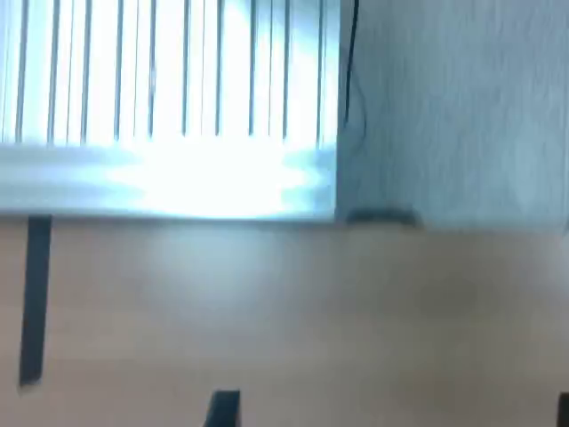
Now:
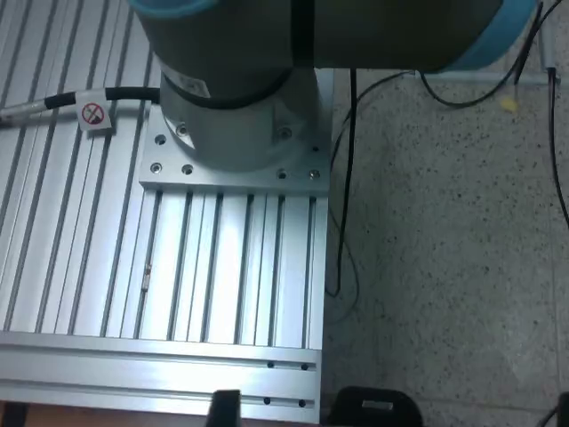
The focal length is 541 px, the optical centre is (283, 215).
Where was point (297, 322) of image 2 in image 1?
[312, 114]
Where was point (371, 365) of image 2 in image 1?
[378, 196]
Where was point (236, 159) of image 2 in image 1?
out of view
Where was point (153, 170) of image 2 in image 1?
out of view
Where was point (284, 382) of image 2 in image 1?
[301, 172]
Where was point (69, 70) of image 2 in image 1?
out of view
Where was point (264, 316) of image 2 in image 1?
[278, 109]
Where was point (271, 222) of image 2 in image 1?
[282, 11]
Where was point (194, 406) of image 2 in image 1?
[213, 196]
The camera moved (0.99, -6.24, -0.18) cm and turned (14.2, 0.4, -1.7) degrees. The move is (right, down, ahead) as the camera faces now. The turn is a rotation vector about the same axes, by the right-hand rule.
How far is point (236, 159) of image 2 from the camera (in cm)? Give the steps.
In image 1: out of view, so can't triangulate
Estimated depth ~ 49.1 cm
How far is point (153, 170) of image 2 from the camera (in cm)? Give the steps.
In image 1: out of view, so can't triangulate
Estimated depth ~ 51.6 cm
